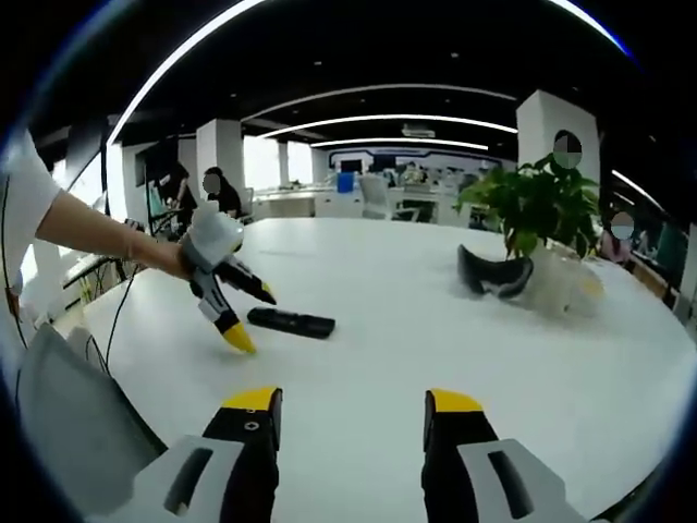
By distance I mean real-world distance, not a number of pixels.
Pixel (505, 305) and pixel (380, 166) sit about 17.8 feet from each other.
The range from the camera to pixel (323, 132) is 15.9 feet.
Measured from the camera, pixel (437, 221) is 8.1 feet away.
